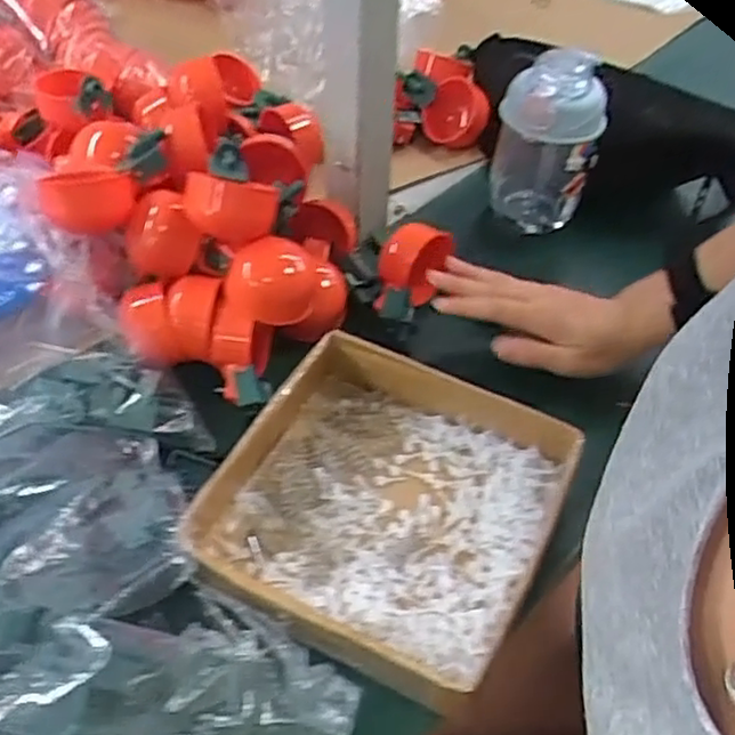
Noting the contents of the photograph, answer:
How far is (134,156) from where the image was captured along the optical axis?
563 millimetres

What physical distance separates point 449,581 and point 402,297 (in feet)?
0.744

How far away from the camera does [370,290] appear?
619 millimetres

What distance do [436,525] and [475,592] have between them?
5.1 cm

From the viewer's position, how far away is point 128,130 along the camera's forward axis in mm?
596

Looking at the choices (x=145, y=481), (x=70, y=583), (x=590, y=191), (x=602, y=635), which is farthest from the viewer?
(x=590, y=191)

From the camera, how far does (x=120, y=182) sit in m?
0.545

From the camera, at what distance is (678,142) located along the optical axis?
67.8cm

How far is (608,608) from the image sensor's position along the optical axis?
32.8cm

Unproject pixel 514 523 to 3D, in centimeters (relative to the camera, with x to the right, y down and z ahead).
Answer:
(9.1, 9.6, 48.5)

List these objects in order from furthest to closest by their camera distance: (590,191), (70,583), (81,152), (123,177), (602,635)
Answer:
(590,191) → (81,152) → (123,177) → (70,583) → (602,635)

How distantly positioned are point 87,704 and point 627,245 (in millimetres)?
573

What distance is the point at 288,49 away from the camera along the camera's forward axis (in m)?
0.845

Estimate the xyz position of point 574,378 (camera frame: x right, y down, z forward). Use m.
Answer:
(0.150, 0.008, 0.568)

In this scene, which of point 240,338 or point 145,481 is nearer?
point 145,481

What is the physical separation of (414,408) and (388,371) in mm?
31

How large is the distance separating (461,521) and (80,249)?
1.064ft

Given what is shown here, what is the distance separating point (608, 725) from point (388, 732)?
5.63 inches

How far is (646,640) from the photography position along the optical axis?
0.305 metres

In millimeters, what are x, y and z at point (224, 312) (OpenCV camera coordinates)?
(-100, -38, 546)

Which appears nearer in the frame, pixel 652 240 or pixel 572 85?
pixel 572 85

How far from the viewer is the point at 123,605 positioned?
0.382 metres

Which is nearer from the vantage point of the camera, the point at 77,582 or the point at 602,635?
the point at 602,635
